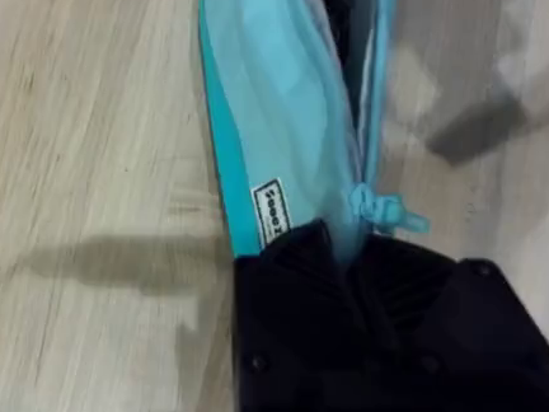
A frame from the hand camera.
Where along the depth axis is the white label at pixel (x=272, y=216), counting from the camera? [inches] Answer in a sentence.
The depth of the white label at pixel (x=272, y=216) is 8.5 inches.

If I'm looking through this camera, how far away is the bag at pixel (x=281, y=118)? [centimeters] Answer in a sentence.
From where the picture was taken, the bag at pixel (x=281, y=118) is about 21.1 centimeters away.

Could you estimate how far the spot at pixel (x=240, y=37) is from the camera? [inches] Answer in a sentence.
Relative to the camera, the spot at pixel (x=240, y=37) sits at a depth of 8.8 inches.

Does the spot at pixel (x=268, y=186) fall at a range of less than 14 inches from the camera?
yes

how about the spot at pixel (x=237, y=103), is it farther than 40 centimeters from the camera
no

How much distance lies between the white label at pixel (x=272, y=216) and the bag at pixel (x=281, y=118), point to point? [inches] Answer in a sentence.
The estimated distance from the bag at pixel (x=281, y=118) to the white label at pixel (x=272, y=216) is 1.8 inches.

